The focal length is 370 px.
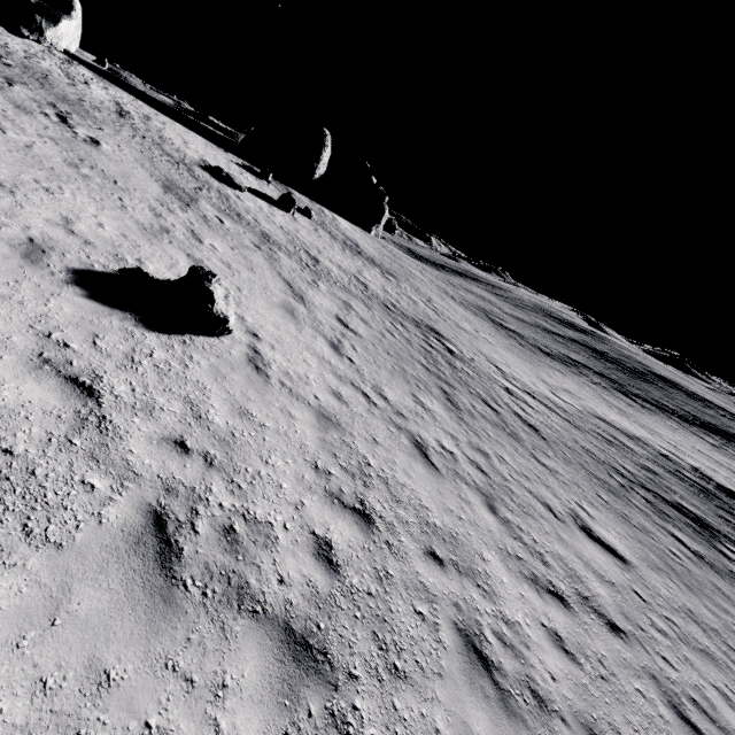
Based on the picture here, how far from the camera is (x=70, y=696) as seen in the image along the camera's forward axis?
2541mm

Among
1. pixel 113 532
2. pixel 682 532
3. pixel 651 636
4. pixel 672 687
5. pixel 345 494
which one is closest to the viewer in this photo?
pixel 113 532

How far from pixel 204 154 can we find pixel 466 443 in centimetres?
2534

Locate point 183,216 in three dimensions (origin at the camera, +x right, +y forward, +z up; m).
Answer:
(-6.21, 12.39, 5.09)

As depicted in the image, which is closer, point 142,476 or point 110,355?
point 142,476

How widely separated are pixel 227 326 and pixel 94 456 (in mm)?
4005

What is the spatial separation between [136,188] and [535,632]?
15218mm

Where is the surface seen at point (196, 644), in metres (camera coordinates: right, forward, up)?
(-1.48, 3.18, -2.40)

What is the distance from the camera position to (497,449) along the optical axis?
1113 cm

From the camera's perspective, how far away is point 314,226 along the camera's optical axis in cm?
2898

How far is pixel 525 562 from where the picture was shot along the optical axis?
278 inches

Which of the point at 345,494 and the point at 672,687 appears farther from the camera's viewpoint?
the point at 672,687

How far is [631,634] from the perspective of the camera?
22.5ft

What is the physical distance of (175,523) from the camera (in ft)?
12.9

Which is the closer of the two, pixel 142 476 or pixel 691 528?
pixel 142 476

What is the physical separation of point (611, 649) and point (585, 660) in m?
0.96

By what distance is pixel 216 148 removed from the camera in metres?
29.3

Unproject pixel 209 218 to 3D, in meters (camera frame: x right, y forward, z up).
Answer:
(-6.04, 14.05, 5.69)

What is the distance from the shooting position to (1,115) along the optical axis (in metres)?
9.95

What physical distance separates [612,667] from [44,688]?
7467 millimetres

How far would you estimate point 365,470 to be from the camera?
6680mm

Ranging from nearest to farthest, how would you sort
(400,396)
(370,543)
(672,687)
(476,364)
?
(370,543)
(672,687)
(400,396)
(476,364)

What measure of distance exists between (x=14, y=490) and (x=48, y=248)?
17.1 feet
